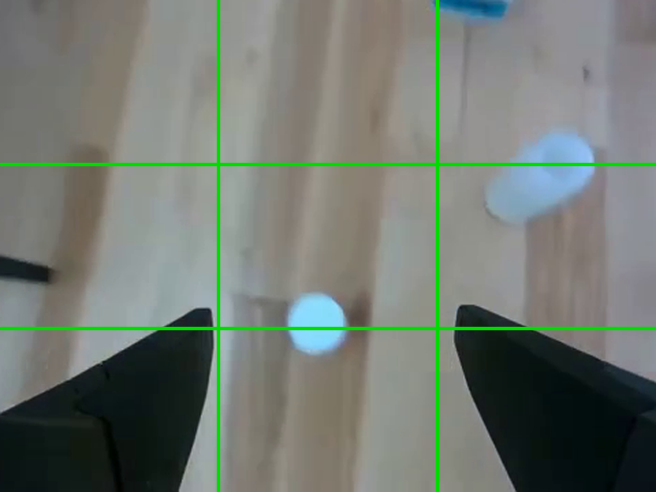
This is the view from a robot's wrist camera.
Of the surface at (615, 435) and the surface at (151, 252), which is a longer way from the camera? surface at (151, 252)
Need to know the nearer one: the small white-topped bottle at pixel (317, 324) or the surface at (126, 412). surface at (126, 412)
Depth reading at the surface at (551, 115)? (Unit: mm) 290
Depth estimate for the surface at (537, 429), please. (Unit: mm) 79
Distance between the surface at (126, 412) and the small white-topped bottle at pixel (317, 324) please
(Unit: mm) 142
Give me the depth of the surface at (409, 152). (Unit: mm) 283
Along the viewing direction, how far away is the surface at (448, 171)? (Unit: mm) 281
